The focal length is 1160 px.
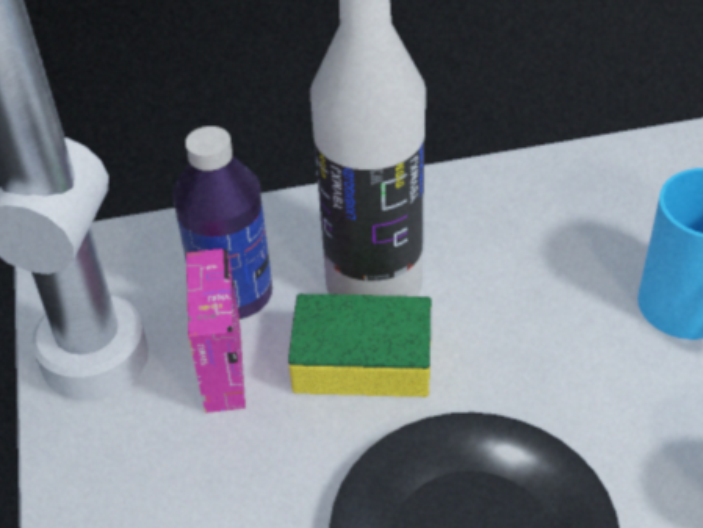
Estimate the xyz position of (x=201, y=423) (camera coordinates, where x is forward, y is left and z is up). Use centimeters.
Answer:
(82.1, 10.6, -11.3)

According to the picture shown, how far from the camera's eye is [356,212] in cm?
80.5

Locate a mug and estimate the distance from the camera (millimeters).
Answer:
[702, 265], 800 millimeters

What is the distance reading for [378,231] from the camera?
816 mm

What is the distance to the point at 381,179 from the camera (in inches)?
30.77

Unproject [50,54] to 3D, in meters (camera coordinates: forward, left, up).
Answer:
(2.392, 0.614, 0.428)

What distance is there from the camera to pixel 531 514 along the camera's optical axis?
0.76 m

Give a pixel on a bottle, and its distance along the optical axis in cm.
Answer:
(224, 215), 80.9 cm

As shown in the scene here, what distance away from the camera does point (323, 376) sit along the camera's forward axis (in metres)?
0.82

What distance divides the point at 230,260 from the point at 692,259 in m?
0.32

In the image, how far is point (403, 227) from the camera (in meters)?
0.82

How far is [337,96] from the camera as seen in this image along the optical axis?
0.75 meters

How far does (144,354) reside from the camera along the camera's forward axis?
2.791 ft
